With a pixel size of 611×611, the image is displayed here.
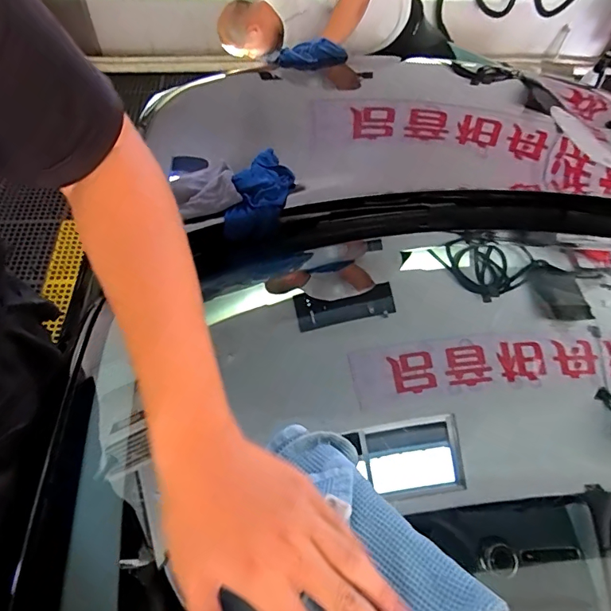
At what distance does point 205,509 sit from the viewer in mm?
267

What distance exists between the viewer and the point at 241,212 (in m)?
0.97

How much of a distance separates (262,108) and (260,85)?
0.09 meters

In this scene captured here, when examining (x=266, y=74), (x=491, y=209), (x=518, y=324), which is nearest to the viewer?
(x=491, y=209)

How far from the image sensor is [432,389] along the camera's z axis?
1.44 meters

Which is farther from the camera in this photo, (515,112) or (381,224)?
(515,112)

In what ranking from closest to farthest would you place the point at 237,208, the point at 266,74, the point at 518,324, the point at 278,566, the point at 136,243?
1. the point at 278,566
2. the point at 136,243
3. the point at 237,208
4. the point at 518,324
5. the point at 266,74

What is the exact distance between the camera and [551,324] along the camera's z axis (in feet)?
4.08

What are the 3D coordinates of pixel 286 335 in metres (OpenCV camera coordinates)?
(-0.075, 0.107, 1.622)

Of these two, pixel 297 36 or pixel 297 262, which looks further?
pixel 297 36

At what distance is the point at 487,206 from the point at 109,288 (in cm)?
96.5

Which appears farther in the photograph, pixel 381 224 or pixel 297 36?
pixel 297 36

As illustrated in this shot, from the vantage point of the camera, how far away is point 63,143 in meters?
0.30

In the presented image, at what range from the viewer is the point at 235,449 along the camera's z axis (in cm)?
29.5

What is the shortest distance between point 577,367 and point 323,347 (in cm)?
74.2

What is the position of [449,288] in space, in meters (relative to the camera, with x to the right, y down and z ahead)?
(0.435, -0.054, 1.406)

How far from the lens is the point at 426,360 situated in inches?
56.72

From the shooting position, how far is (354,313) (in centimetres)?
158.9

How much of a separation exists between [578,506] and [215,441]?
86.0cm

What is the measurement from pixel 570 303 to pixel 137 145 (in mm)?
1192

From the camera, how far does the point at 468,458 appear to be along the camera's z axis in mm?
1343

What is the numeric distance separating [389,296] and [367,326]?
0.12 m

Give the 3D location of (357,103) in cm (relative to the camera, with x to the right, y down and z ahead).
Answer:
(21.5, -85.6, 188.9)
